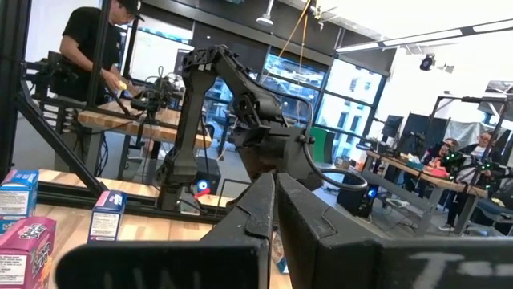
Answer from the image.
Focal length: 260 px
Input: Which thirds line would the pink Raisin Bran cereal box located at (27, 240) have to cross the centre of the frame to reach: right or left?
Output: right
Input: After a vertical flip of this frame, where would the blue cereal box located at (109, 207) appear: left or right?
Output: left
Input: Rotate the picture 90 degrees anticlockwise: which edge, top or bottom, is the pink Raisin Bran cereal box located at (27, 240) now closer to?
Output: bottom
